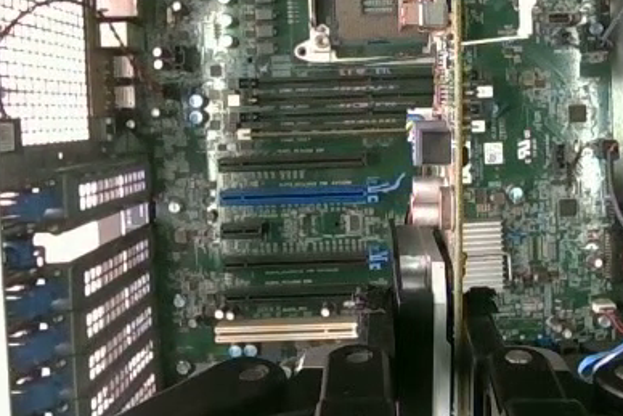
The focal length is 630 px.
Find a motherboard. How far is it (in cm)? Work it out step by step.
Pixel: (281, 93)
Endpoints: (119, 125), (607, 94)
Size in pixels = √((607 - 119)² + (125 - 94)²) = 489 px
True size ≈ 29.7 cm
Depth = focal length × true size / size in pixels = 630 × 29.7 / 489 = 38.3 cm
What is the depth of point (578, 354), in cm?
39.2
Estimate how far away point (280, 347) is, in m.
0.388
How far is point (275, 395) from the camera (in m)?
0.097
